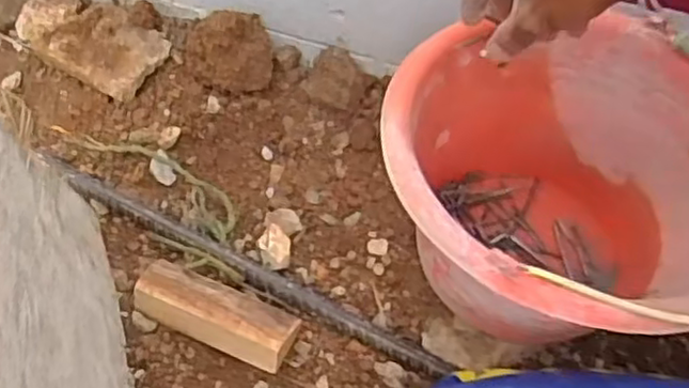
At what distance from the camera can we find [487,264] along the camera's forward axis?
0.53 metres

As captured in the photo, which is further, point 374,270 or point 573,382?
point 374,270

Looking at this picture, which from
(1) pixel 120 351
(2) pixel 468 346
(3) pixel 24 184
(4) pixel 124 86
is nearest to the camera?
(3) pixel 24 184

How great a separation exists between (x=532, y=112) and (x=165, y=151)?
1.263 feet

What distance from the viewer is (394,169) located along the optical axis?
0.57 meters

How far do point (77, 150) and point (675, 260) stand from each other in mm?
607

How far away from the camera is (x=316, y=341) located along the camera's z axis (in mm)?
693

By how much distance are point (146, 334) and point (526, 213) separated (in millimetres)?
395

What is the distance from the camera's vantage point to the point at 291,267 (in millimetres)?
734

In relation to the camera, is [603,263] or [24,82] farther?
[24,82]

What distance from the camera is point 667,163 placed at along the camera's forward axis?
2.335 feet

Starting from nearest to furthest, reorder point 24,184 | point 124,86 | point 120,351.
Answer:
point 24,184 < point 120,351 < point 124,86

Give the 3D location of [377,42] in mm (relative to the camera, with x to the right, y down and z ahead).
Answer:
(34, -171, 830)

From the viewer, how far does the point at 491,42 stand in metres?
0.54

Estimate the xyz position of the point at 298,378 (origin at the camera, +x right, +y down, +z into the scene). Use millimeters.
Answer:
(-44, 168, 670)

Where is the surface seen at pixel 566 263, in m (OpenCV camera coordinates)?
(0.209, 0.066, 0.759)

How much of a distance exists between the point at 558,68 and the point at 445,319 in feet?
0.83

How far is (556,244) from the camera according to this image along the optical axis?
76.4 centimetres

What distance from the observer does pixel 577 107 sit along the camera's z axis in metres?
0.72

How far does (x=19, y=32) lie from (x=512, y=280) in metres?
0.66

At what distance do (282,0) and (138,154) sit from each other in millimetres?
239

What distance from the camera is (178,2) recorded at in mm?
859

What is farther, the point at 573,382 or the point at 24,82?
the point at 24,82
